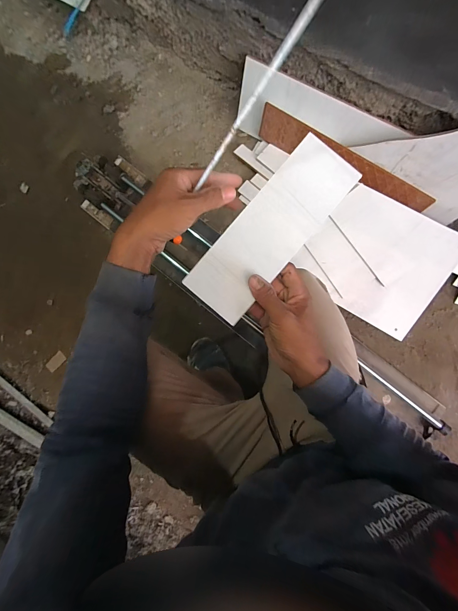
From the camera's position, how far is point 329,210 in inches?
13.81

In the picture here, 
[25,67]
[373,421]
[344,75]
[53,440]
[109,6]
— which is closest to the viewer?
[53,440]

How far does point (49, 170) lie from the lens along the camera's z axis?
96.4 cm

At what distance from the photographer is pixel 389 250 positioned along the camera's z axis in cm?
72.5

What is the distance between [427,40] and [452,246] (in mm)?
452

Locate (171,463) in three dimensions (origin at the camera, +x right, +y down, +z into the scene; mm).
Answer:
(-93, 259, 444)

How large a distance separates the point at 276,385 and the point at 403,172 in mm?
621

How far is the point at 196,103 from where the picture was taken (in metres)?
0.908

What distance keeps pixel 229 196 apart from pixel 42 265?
0.923 meters

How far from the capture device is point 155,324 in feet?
2.811

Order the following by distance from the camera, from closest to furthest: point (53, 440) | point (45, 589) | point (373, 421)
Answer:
point (45, 589) → point (53, 440) → point (373, 421)

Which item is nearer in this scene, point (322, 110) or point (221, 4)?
point (221, 4)

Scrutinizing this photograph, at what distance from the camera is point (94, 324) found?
1.054 ft

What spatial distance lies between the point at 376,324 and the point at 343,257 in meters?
0.213

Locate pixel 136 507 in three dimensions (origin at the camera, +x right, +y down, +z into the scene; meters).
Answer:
(-0.279, 0.615, 0.826)

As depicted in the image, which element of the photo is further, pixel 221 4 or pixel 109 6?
pixel 109 6

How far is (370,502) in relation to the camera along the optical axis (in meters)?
0.226

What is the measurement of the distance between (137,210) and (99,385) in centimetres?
20.4

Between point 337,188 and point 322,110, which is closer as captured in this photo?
point 337,188

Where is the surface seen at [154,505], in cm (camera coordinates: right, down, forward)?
(-22.6, 61.6, 83.4)

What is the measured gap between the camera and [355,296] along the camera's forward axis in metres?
0.763

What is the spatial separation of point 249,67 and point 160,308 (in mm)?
691

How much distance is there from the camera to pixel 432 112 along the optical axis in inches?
22.88
